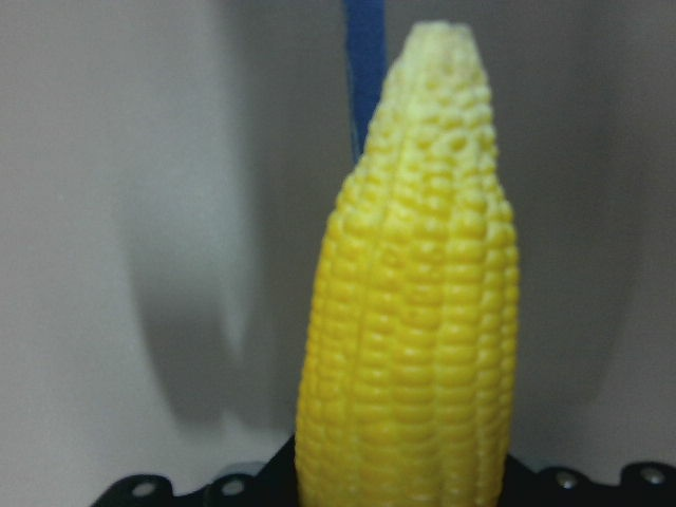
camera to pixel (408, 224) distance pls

About 9.2cm.

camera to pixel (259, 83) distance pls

About 12.5cm.

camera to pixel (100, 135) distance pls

About 12.9cm.

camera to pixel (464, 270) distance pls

About 9.2cm.

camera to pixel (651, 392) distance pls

About 14.9cm.

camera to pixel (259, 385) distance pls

About 14.9cm.

